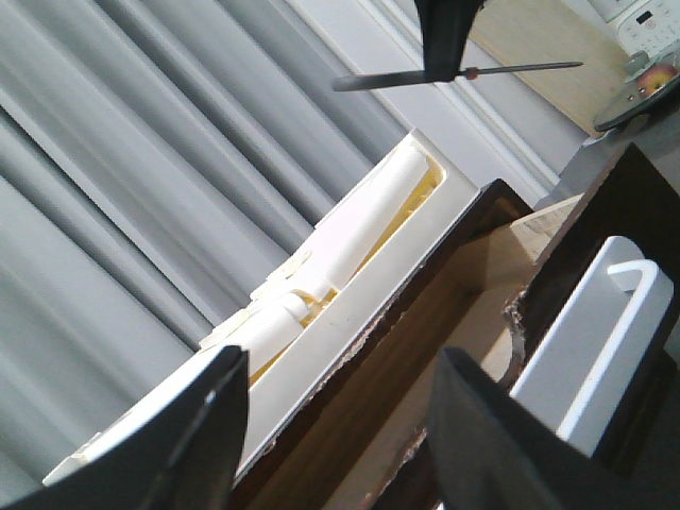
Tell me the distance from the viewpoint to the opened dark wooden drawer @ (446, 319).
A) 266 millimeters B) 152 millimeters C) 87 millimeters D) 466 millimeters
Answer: D)
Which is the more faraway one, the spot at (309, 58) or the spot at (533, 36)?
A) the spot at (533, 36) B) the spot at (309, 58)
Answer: A)
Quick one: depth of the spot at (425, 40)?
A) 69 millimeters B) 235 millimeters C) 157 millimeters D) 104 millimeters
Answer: B)
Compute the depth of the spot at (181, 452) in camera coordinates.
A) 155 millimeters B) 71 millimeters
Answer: B)
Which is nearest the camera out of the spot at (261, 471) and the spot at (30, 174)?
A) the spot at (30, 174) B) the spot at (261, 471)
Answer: B)
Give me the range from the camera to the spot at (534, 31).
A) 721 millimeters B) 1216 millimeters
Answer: B)
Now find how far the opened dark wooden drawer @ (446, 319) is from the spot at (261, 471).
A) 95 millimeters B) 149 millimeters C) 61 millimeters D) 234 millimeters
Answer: D)
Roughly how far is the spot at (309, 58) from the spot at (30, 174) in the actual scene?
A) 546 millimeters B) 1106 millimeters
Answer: A)
